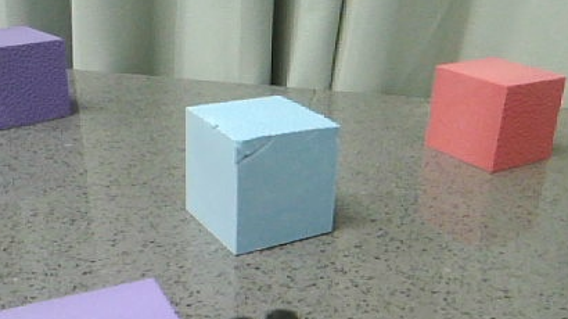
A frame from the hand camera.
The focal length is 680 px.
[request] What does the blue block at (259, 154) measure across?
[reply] 8.1 centimeters
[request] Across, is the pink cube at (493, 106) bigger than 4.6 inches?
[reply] No
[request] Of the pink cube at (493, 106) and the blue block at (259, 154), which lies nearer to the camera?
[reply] The blue block
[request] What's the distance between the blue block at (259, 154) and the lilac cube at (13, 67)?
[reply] 24.6 centimeters
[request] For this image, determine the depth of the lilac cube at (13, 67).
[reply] 48.6 centimeters
